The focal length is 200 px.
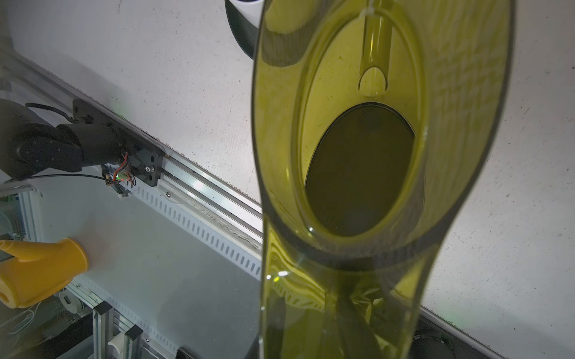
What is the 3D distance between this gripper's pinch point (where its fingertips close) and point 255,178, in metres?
0.226

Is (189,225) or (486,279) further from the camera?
(189,225)

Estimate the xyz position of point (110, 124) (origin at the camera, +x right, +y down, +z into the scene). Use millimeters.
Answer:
(-318, -98, 339)

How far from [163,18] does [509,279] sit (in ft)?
1.781

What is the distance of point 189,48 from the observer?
278 millimetres

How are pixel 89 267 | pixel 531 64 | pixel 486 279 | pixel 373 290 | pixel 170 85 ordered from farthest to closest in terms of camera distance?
pixel 89 267, pixel 170 85, pixel 486 279, pixel 531 64, pixel 373 290

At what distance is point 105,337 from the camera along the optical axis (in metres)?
0.526

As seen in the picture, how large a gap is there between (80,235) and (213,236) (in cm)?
38.6

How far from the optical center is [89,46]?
1.066ft

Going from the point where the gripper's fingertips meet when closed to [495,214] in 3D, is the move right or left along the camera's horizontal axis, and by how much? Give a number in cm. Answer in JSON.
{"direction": "right", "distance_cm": 22.0}

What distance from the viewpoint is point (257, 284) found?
35.7 centimetres

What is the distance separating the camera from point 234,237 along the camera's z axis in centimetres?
34.5

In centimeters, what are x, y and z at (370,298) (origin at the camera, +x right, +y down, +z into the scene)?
(5.6, 8.1, 15.5)

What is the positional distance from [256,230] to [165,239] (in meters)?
0.208

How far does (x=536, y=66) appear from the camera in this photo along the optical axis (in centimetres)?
18.6

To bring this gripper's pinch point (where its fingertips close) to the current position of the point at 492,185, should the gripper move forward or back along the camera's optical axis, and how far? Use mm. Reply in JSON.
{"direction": "forward", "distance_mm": 123}

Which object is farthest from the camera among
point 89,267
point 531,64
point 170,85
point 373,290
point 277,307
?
point 89,267

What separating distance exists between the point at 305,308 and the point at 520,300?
1.087 feet

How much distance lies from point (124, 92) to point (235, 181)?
0.233 metres

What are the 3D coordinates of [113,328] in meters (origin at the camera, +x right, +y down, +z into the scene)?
(-0.493, 0.351, 0.533)

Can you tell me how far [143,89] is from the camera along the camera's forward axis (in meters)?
0.317

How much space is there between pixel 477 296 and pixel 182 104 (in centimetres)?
47.3

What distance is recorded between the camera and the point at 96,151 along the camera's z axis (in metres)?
0.310

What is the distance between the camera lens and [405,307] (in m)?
0.268

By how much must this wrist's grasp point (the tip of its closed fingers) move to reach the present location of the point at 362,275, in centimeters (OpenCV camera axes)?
(4.3, 0.6, 4.2)

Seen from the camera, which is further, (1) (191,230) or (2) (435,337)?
(1) (191,230)
